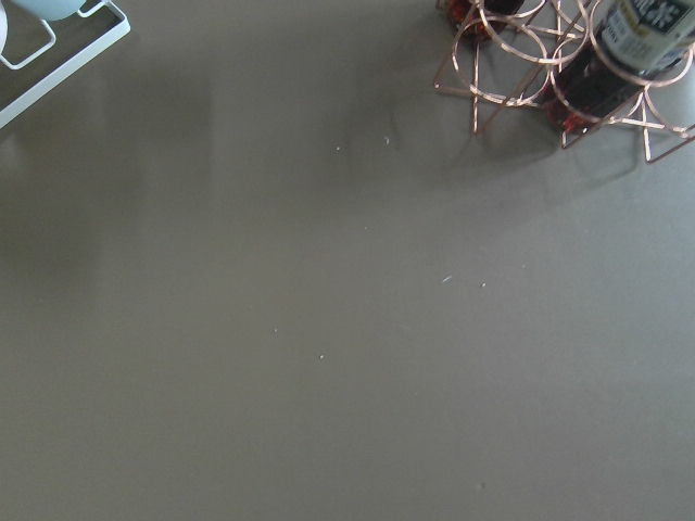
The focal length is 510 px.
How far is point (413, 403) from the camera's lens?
405mm

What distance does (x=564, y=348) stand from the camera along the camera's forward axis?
436mm

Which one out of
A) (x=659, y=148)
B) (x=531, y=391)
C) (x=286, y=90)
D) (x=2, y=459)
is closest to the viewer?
(x=2, y=459)

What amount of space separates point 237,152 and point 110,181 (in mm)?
104

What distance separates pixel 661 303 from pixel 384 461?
292mm

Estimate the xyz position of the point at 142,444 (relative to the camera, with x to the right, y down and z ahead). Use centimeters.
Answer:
(-15.0, 13.2, 36.8)

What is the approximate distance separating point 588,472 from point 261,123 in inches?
15.85

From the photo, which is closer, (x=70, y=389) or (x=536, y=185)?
(x=70, y=389)

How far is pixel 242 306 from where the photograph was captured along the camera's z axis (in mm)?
402

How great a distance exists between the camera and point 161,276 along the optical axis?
39.8 centimetres

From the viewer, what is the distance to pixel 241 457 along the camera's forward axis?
14.82 inches

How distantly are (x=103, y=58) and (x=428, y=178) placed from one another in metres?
0.30

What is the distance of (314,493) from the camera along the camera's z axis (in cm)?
37.8

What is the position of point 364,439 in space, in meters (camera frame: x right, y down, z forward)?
(0.013, 0.137, 0.393)

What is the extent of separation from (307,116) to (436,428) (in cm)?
28.6

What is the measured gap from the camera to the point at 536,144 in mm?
479

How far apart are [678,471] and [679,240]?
0.21m

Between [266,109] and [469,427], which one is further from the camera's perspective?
[266,109]

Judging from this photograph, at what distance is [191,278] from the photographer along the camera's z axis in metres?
0.40

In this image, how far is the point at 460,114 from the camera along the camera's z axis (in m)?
0.47

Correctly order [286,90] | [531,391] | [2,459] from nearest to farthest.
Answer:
[2,459] → [531,391] → [286,90]

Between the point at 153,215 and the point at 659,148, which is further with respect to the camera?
the point at 659,148

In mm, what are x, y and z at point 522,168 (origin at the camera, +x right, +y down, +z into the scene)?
(163, -88, 471)
